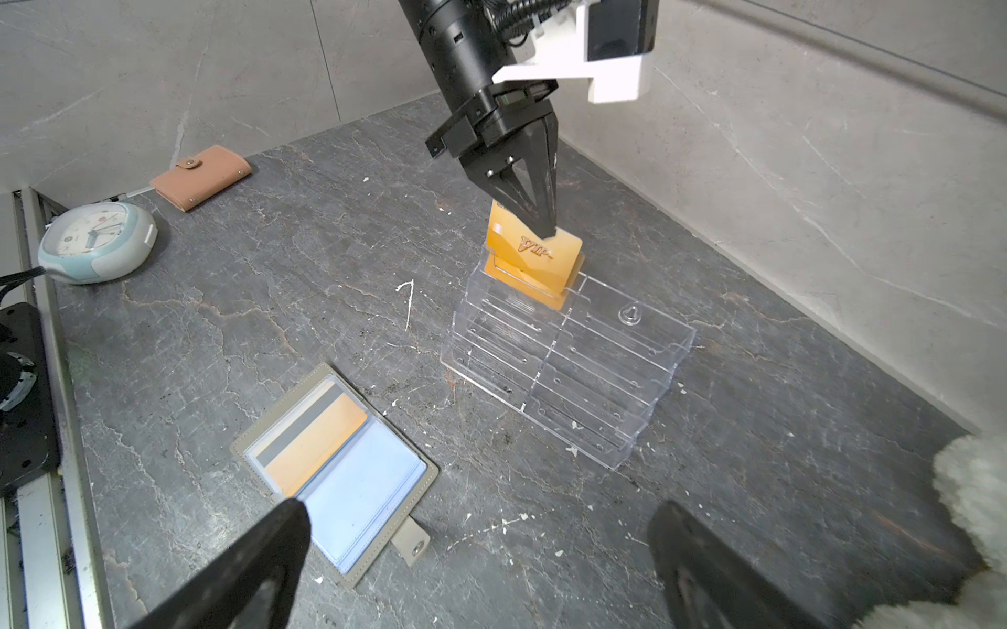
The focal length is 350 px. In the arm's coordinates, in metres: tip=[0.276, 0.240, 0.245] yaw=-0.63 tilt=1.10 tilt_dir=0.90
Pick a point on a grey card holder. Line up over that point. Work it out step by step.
Grey card holder: pixel (371, 491)
Where the gripper would land: (462, 567)
Gap right in the picture ≈ -0.081 m
Gap up in the picture ≈ 0.049 m
Picture right, in the arm's axes = (cos(yaw), sin(yaw)) = (cos(-0.63), sin(-0.63)) = (0.808, -0.589)
Picture up, in the arm's axes = (-sin(yaw), cos(yaw)) = (0.589, 0.808)
Move = gap right * picture right + gap up * picture up = -0.081 * (0.808, -0.589) + 0.049 * (0.589, 0.808) = (-0.037, 0.087) m
Goal = tip + move = (0.276, 0.240) + (-0.037, 0.087) = (0.239, 0.327) m
Length of the move = sqrt((-0.037)^2 + 0.087^2) = 0.095 m
Lined up before the move (within 0.02 m)? 0.095 >= 0.02, so no
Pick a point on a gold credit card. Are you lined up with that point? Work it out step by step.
Gold credit card: pixel (536, 255)
Where the gripper would land: (462, 567)
Gap right in the picture ≈ 0.049 m
Gap up in the picture ≈ 0.203 m
Picture right, in the arm's axes = (cos(yaw), sin(yaw)) = (cos(-0.63), sin(-0.63)) = (0.808, -0.589)
Picture up, in the arm's axes = (-sin(yaw), cos(yaw)) = (0.589, 0.808)
Move = gap right * picture right + gap up * picture up = 0.049 * (0.808, -0.589) + 0.203 * (0.589, 0.808) = (0.159, 0.135) m
Goal = tip + move = (0.276, 0.240) + (0.159, 0.135) = (0.435, 0.375) m
Length of the move = sqrt(0.159^2 + 0.135^2) = 0.209 m
Lined up (within 0.02 m)? 0.209 >= 0.02, so no
